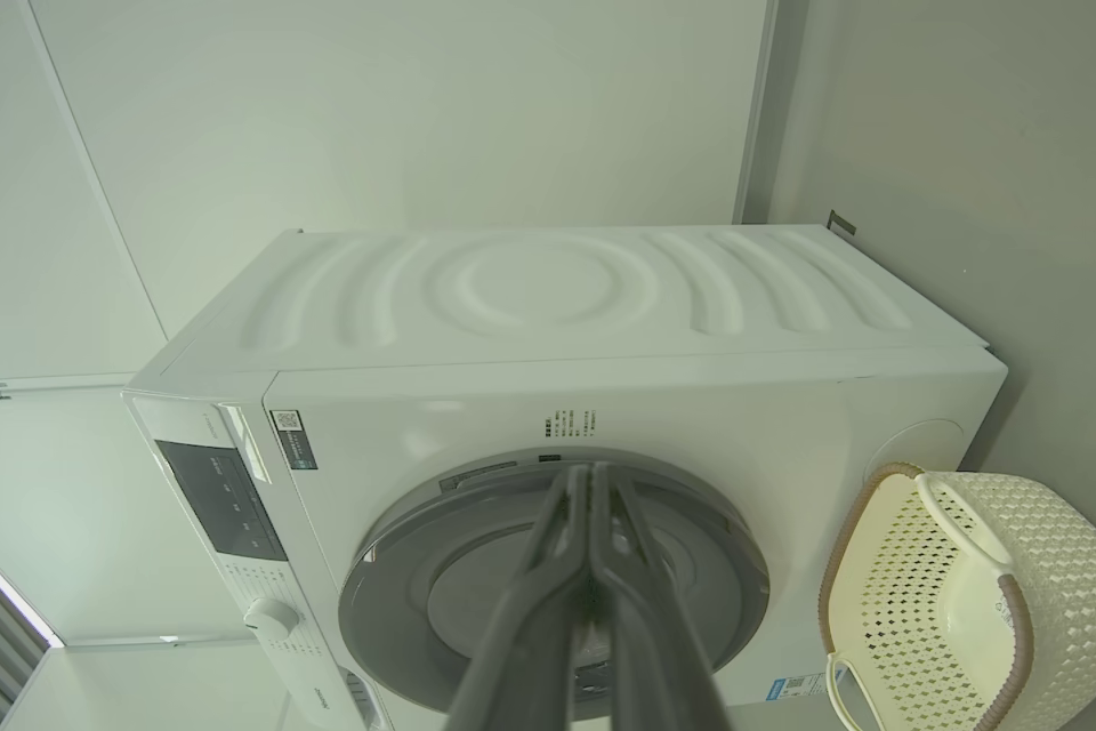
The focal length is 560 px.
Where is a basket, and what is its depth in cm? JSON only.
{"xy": [986, 607], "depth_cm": 57.5}
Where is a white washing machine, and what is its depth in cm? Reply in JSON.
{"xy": [408, 367], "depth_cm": 47.9}
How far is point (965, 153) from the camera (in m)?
0.596
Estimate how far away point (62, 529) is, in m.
1.254
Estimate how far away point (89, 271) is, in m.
0.969
